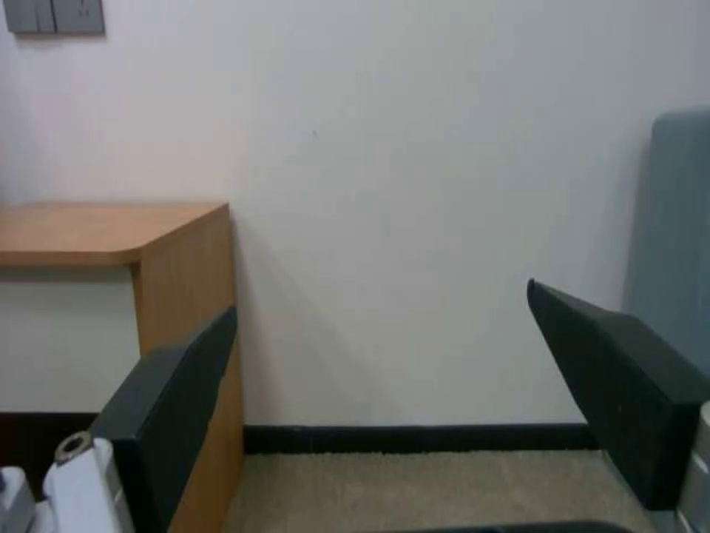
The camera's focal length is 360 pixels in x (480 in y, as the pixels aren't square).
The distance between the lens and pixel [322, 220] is 740 mm.
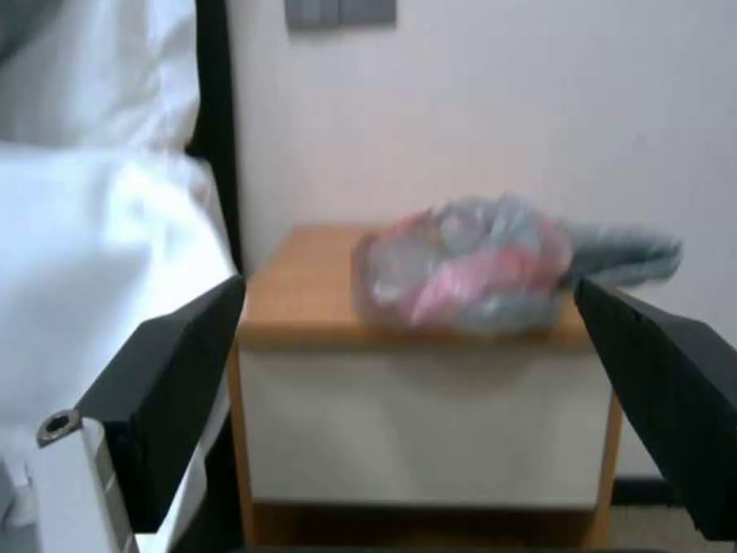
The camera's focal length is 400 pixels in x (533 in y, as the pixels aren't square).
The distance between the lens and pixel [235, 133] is 656 mm.
